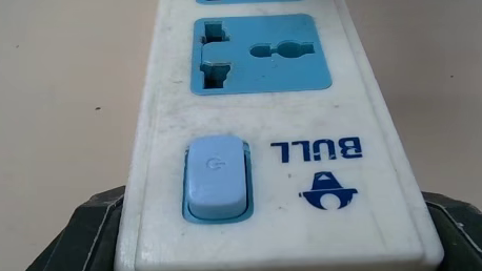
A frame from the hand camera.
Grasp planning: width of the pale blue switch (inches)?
About 0.4 in
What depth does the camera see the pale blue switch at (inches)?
About 2.8 in
